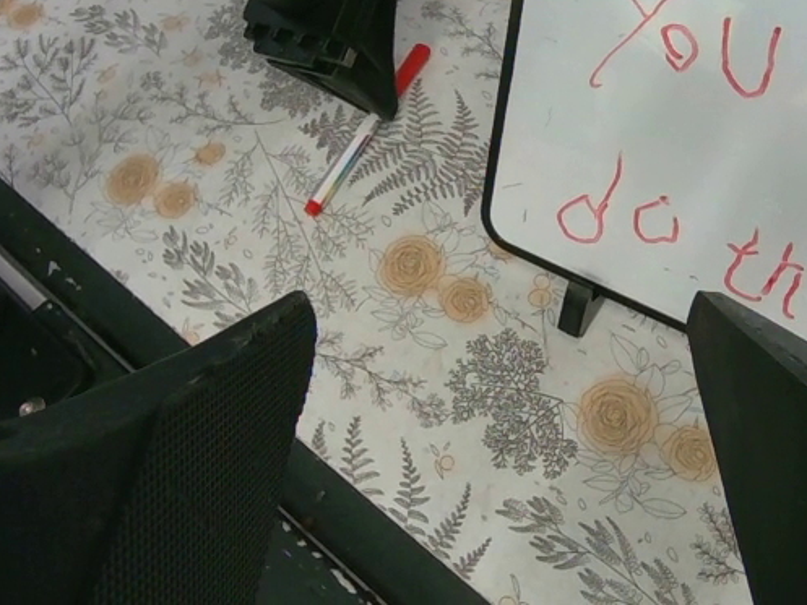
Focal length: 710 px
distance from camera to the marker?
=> Somewhere near 48.5cm.
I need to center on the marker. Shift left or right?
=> Left, judging by the image.
